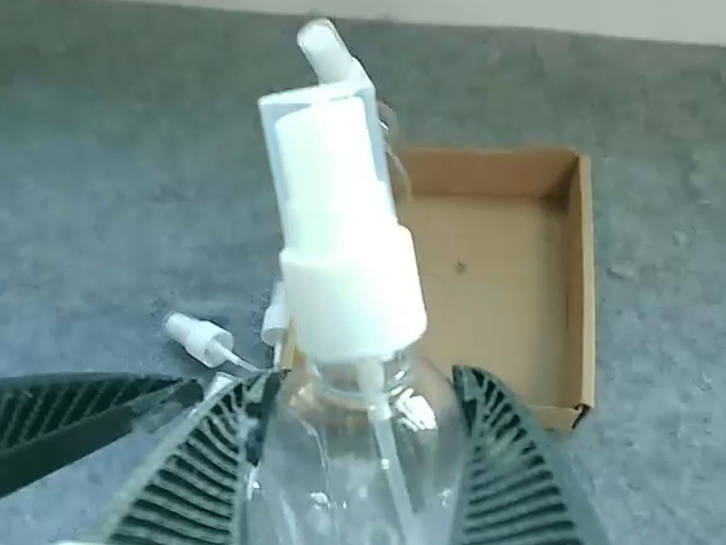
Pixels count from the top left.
Pixel [290, 451] appears at a camera distance of 0.102m.
The distance from the camera to pixel [560, 111] comes out to 0.405m.
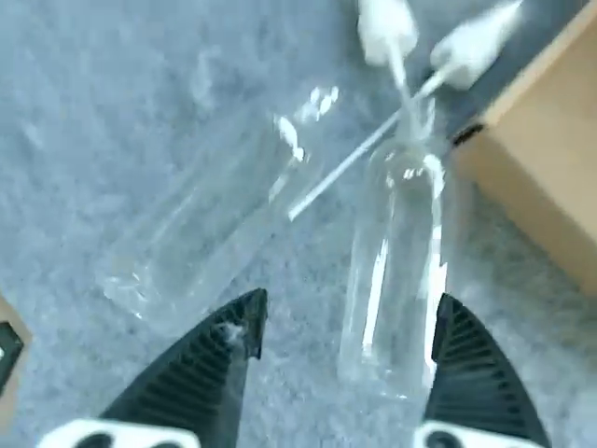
Pixel [563, 157] appears at a camera distance of 0.186m.
The distance from the camera to pixel [243, 220] comes out to 0.180m.
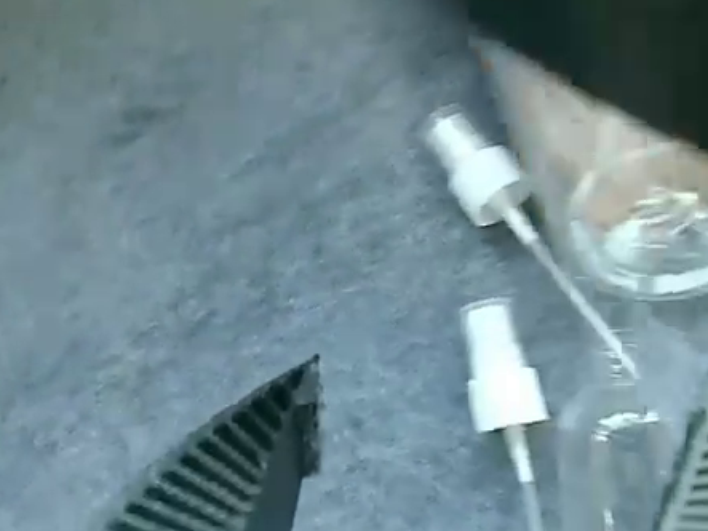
Pixel [469, 232] appears at a camera distance of 0.256m.
The distance from the camera to pixel [346, 8] comes out to 0.286m.
